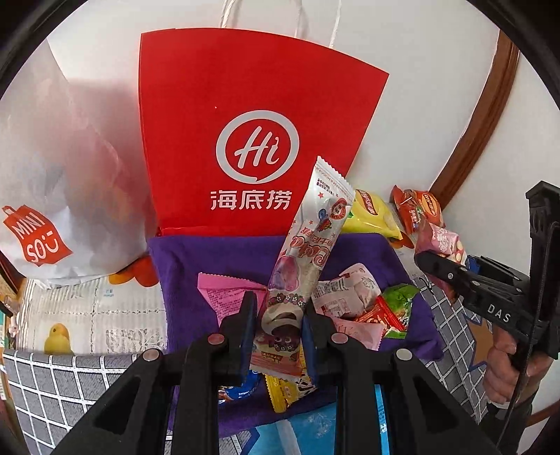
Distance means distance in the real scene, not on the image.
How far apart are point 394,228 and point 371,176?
12.6 centimetres

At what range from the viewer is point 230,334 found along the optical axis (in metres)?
0.081

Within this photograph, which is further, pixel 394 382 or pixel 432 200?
pixel 432 200

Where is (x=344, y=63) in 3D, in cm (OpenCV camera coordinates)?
(6.2, -16.2, 13.6)

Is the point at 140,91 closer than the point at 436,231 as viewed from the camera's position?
Yes

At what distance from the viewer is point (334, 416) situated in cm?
13.2

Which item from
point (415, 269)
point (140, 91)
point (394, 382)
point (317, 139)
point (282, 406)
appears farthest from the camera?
point (415, 269)

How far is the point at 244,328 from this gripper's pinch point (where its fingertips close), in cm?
4.7

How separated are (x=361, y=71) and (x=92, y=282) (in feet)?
1.319

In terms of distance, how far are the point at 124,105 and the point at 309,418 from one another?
38.4 cm

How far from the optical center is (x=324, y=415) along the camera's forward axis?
13.3 cm

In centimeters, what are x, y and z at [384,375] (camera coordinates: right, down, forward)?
(4.0, 4.9, 6.1)

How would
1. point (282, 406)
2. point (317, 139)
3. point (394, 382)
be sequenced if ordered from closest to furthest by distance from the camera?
point (394, 382)
point (282, 406)
point (317, 139)

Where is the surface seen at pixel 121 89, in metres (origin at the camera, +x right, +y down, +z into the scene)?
(-0.187, -0.186, 0.158)

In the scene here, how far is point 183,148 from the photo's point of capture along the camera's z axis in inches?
6.85

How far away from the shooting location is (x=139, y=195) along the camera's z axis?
228 millimetres

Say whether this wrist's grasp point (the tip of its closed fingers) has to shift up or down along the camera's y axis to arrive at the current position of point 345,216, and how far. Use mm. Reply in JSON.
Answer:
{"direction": "up", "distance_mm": 49}

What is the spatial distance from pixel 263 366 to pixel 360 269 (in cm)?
24.2

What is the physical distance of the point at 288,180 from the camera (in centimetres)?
23.6

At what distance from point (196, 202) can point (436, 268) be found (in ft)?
0.824

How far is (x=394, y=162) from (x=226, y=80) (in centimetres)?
40.9

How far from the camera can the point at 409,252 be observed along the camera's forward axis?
1.267ft

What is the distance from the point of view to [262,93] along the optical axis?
15.2 cm

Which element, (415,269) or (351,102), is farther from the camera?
(415,269)

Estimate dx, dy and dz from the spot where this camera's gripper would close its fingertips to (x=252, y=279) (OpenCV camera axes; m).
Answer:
(-0.030, 0.011, 0.138)

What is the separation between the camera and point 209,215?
0.247 metres

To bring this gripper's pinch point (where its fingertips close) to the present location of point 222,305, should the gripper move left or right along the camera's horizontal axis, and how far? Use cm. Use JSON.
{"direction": "left", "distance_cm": 4.8}
